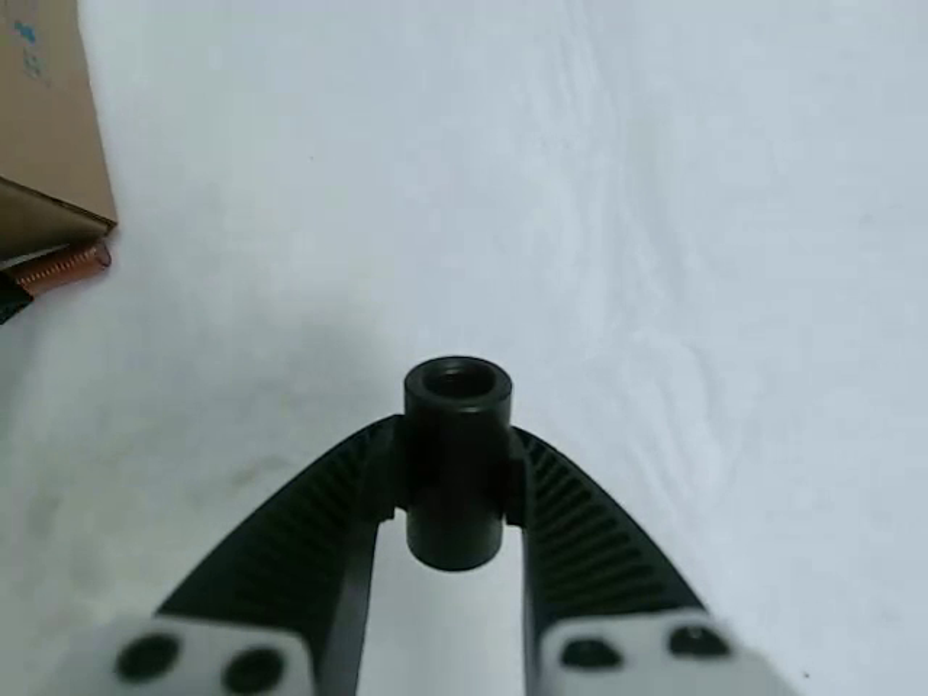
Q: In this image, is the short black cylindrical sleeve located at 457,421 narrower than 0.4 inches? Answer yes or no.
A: No
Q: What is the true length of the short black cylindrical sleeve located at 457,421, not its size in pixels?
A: Approx. 1.7 inches
